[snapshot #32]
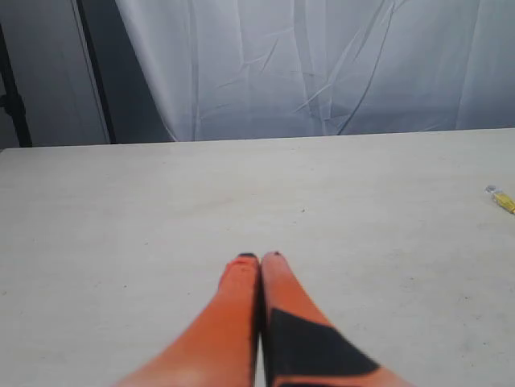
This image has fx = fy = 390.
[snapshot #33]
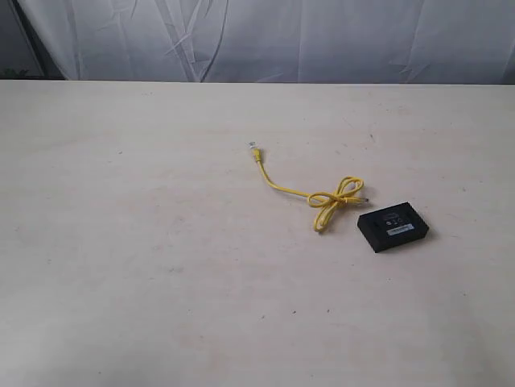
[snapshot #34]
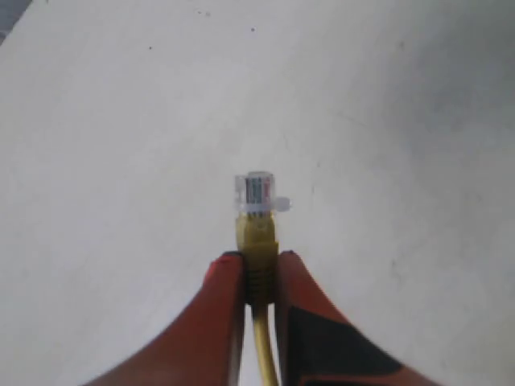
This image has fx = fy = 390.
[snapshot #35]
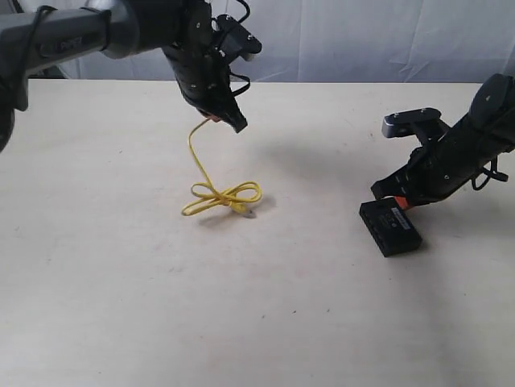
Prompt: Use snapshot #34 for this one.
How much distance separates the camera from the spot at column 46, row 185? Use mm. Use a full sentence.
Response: Measured from the camera, the spot at column 46, row 185 is 252 mm away.

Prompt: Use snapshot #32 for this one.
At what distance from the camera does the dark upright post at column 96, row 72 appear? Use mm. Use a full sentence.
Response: The dark upright post at column 96, row 72 is at a depth of 986 mm.

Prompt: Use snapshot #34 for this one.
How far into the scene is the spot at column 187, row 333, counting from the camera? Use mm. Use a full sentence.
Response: The scene depth at the spot at column 187, row 333 is 75 mm.

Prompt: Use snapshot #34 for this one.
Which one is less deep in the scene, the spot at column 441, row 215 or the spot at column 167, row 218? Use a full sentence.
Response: Of the spot at column 441, row 215 and the spot at column 167, row 218, nearest the camera position is the spot at column 441, row 215.

